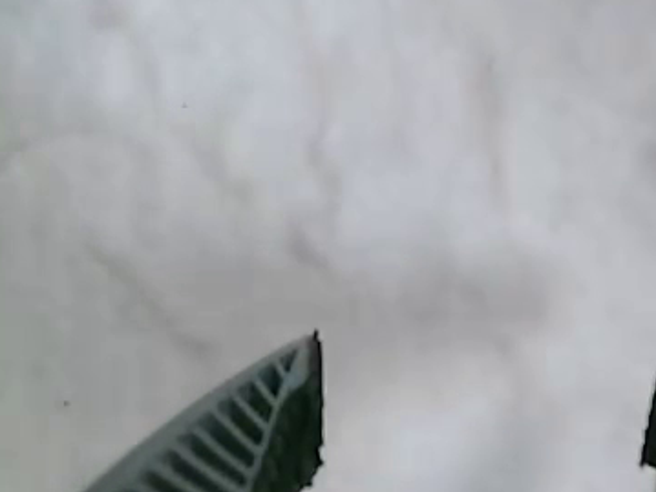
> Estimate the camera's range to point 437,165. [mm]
Roughly 135 mm from the viewpoint.
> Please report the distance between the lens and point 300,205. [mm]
139 mm or so.
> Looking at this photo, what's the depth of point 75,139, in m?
Approximately 0.143 m.
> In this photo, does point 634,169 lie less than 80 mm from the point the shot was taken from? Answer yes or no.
no
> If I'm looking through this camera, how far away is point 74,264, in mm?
146 mm, roughly.
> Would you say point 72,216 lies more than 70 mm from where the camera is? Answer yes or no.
yes
